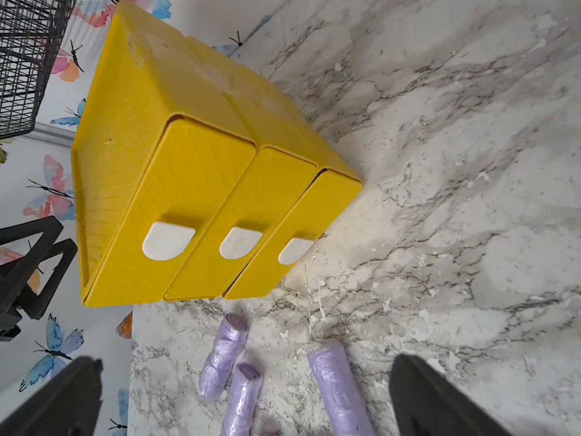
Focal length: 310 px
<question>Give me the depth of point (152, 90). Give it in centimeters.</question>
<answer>18.9</answer>
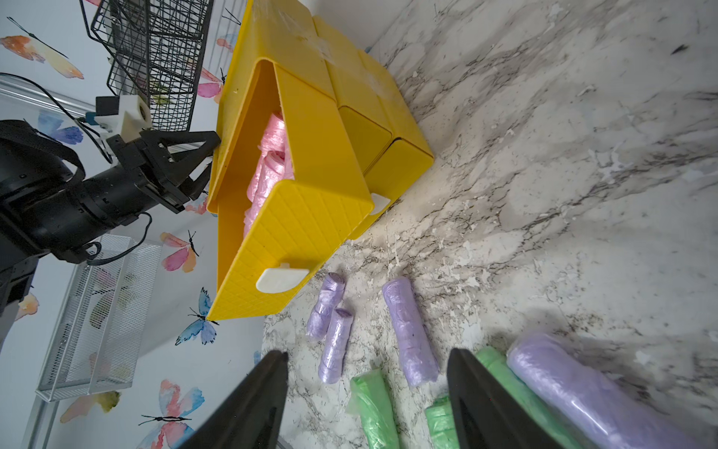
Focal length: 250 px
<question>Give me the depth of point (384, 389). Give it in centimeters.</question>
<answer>31.4</answer>
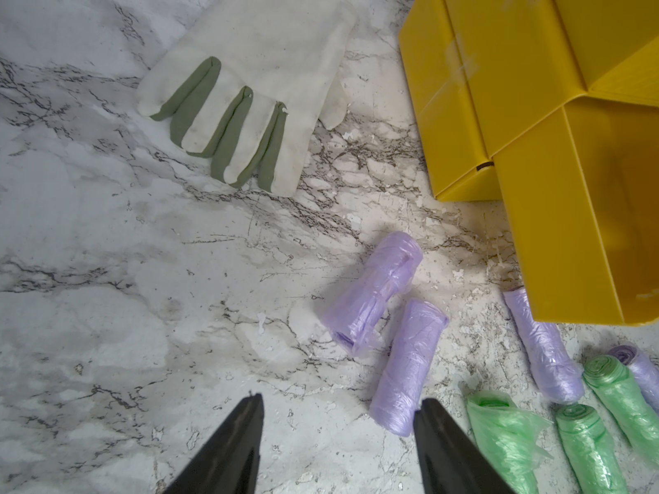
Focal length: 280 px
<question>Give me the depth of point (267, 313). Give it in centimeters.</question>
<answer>22.3</answer>
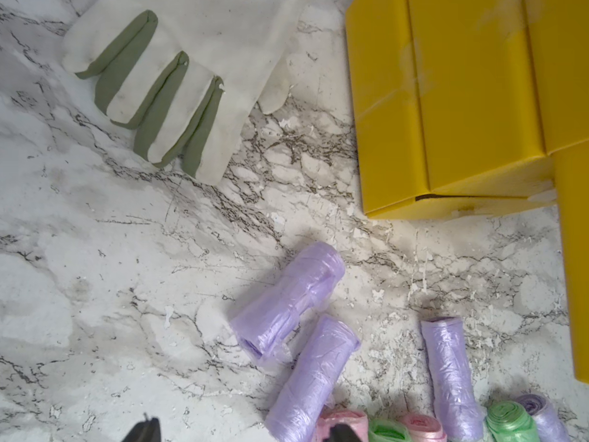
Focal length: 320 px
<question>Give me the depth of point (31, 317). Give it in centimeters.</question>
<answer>18.4</answer>
